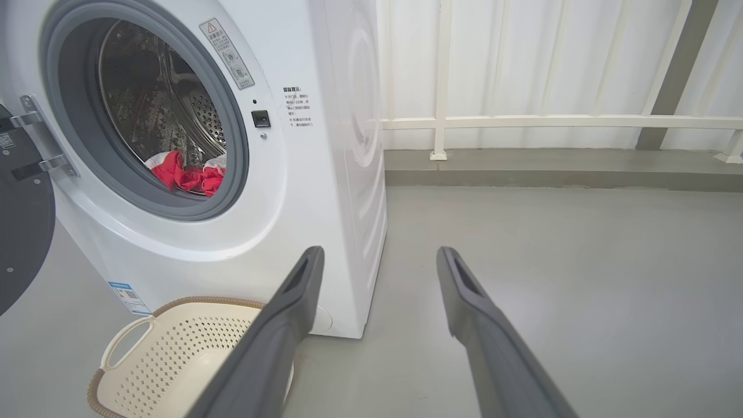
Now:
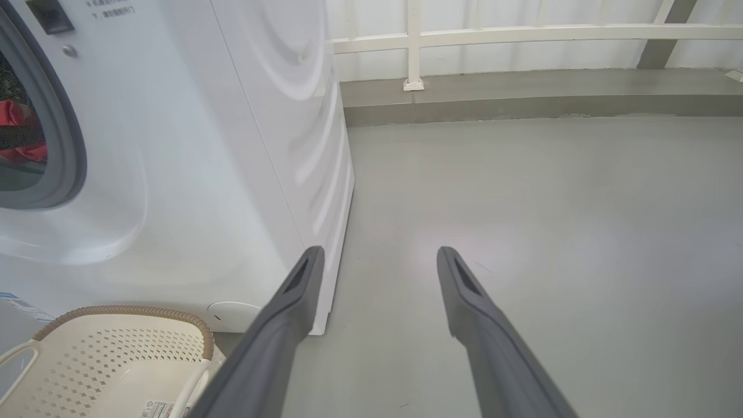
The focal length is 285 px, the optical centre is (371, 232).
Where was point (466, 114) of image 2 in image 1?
[483, 180]
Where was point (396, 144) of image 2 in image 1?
[422, 201]
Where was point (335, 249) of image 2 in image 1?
[373, 272]
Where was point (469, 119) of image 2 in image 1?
[485, 185]
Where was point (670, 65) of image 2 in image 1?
[665, 147]
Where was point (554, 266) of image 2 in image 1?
[552, 303]
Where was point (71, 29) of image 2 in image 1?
[269, 125]
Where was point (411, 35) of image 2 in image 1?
[438, 119]
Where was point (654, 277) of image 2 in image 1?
[637, 317]
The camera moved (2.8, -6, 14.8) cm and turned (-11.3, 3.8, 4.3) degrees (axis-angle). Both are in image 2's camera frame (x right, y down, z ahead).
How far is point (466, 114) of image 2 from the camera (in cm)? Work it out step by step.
Match in image 1: (483, 180)
Lens distortion: small
With the camera's turn undone = (483, 180) rotated by (11.3, -3.8, -4.3) degrees = (461, 113)
Shift in x = 461 − 466 = -5 px, too small to triangulate
Depth ≈ 92.2 cm
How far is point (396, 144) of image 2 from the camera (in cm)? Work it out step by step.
Match in image 1: (422, 201)
Lens distortion: small
With the camera's turn undone = (422, 201) rotated by (11.3, -3.8, -4.3) degrees = (400, 139)
Shift in y = 139 − 144 = -5 px, too small to triangulate
Depth ≈ 86.8 cm
